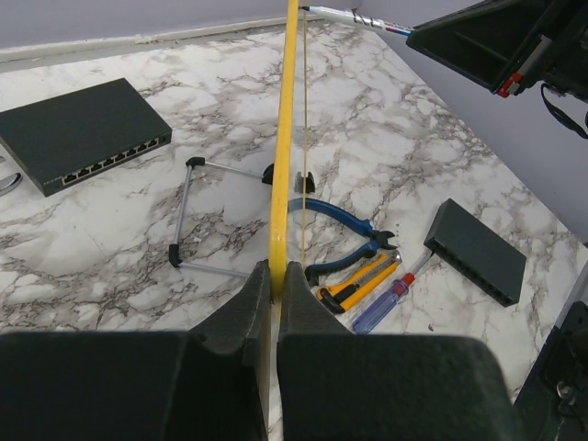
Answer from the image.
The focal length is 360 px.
Suppose someone stood far beyond both objects, looking straight back toward the camera. Which would be nearer to them, the marker at (347, 17) or the screwdriver at (378, 310)? -> the screwdriver
Would shifting the gripper slightly rightward, as seen by the camera, bring it nearer to the yellow utility knife at (342, 296)? -> yes
To make the marker at (347, 17) as far from the camera as the screwdriver at (378, 310), which way would the marker at (347, 17) need to move, toward the camera or away from the camera? -> away from the camera
If y increases upward from the bottom of the image, is the y of the marker at (347, 17) minus the y of the screwdriver at (378, 310) positive or negative? -> positive
